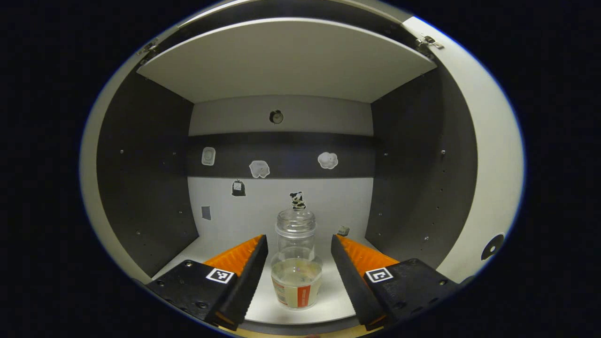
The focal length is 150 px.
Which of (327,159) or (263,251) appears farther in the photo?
(327,159)

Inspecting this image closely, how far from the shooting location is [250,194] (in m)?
0.33

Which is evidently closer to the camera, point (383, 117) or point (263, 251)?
point (263, 251)

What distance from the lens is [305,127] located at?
1.077 ft

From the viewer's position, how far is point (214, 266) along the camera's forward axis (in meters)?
0.08

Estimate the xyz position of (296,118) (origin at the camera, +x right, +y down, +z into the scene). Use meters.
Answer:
(-0.009, -0.141, 0.324)

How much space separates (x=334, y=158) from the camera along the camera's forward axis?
0.34 meters

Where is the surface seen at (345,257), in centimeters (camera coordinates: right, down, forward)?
(3.8, 8.1, 10.3)

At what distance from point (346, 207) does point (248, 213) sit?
0.786ft

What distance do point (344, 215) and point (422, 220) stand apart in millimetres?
203

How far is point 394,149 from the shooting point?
0.27 m

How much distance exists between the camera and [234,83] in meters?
0.24

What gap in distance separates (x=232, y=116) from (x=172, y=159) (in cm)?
18.2

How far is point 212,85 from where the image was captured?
0.754 feet

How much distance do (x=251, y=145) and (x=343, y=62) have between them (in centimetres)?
26.6

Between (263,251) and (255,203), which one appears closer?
(263,251)

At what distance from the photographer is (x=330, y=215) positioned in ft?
1.14
